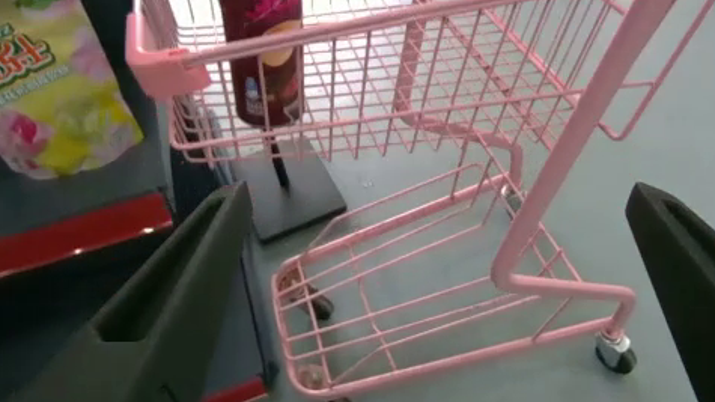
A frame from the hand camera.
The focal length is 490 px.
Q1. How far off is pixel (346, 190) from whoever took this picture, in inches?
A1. 52.1 inches

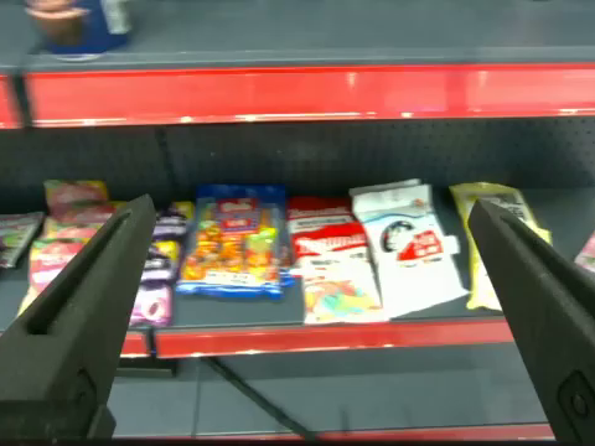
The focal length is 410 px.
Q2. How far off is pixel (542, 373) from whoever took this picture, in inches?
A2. 3.7 inches

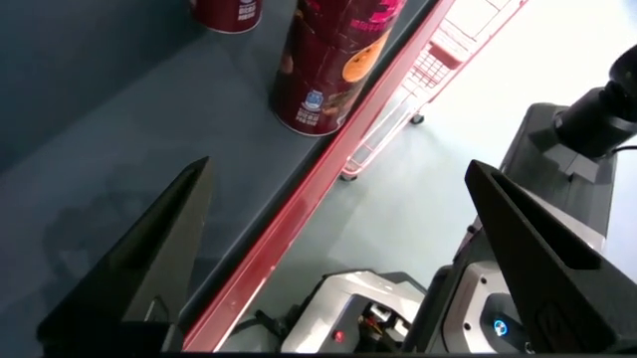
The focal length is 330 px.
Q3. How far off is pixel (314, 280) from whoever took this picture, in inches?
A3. 45.9 inches

